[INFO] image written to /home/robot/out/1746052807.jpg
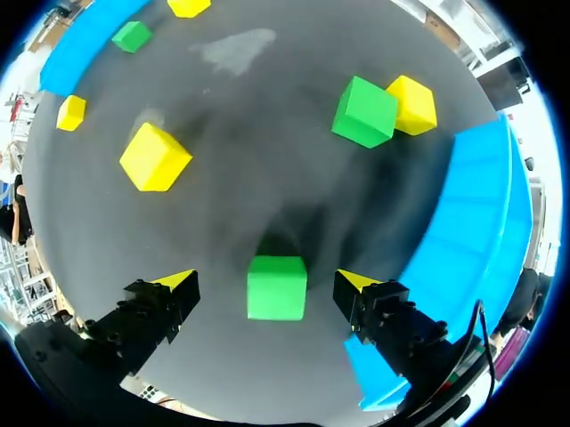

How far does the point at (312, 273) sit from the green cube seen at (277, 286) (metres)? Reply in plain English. Going straight from the green cube seen at (277, 286) to the point at (312, 273) covers 0.039 m.
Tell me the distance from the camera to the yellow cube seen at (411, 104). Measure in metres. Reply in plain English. The scene depth at the yellow cube seen at (411, 104) is 0.078 m.
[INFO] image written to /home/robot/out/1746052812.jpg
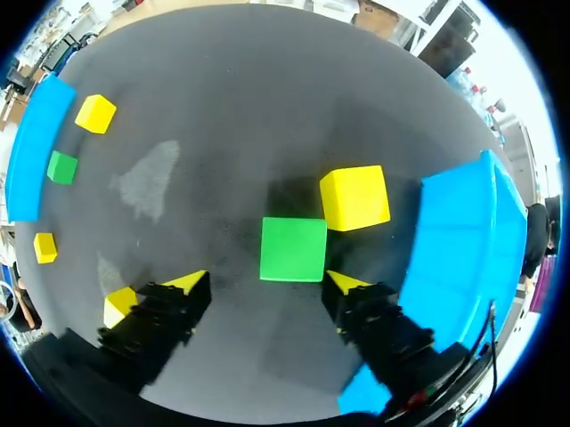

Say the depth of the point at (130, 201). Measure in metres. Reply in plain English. The camera is separated from the point at (130, 201) by 0.112 m.
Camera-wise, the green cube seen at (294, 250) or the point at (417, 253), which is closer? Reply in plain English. Depth-wise, of the green cube seen at (294, 250) and the point at (417, 253), the nearer is the green cube seen at (294, 250).
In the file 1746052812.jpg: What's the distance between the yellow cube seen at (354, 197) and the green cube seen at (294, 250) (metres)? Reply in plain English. Measured in 3D, the distance from the yellow cube seen at (354, 197) to the green cube seen at (294, 250) is 0.037 m.
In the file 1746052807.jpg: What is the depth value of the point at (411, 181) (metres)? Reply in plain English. The image puts the point at (411, 181) at a depth of 0.108 m.
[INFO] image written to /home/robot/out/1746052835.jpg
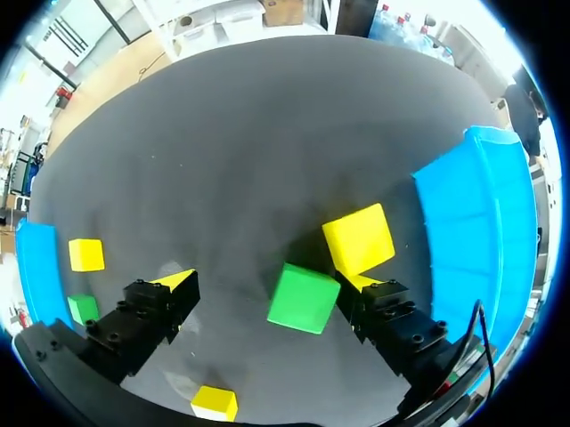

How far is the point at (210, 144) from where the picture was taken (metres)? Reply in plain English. The depth of the point at (210, 144) is 0.128 m.
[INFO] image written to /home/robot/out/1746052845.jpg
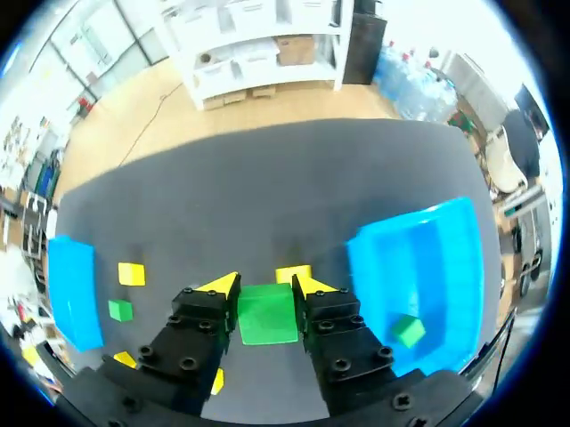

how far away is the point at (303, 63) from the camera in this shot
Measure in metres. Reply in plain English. The distance between the lens and the point at (303, 63) is 1.129 m.
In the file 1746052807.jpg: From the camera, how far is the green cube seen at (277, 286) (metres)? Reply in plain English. The depth of the green cube seen at (277, 286) is 0.085 m.
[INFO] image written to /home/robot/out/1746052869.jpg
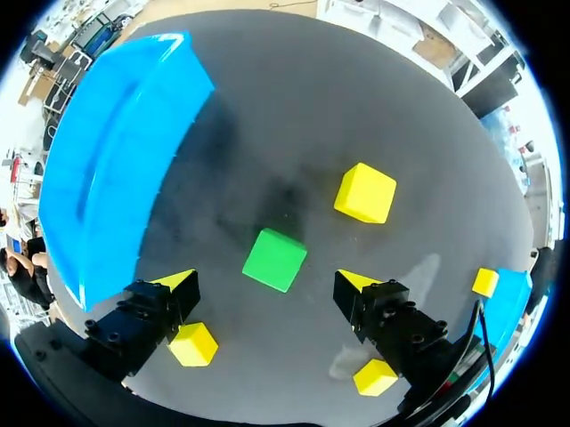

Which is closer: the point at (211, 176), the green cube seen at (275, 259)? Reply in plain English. Comparing the point at (211, 176) and the green cube seen at (275, 259), the smaller distance from the camera belongs to the green cube seen at (275, 259).
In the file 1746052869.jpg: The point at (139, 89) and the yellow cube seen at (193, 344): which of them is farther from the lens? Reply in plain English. Comparing the yellow cube seen at (193, 344) and the point at (139, 89), the more distant object is the yellow cube seen at (193, 344).
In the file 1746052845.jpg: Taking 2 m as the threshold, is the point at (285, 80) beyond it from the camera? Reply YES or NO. NO.
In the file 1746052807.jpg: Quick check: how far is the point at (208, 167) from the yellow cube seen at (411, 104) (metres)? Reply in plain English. The 3D distance between the point at (208, 167) and the yellow cube seen at (411, 104) comes to 0.136 m.
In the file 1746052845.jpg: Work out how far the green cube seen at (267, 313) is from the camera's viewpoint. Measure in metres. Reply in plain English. From the look of it, the green cube seen at (267, 313) is 0.093 m from the camera.
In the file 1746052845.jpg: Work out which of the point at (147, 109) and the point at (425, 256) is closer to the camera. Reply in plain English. Of the point at (147, 109) and the point at (425, 256), nearest the camera position is the point at (425, 256).
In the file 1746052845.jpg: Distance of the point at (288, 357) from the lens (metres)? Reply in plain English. The scene depth at the point at (288, 357) is 0.172 m.
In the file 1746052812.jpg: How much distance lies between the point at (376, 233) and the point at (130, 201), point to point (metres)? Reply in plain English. Between the point at (376, 233) and the point at (130, 201), the distance is 0.177 m.
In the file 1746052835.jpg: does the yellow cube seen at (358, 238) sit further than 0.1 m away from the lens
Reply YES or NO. NO.
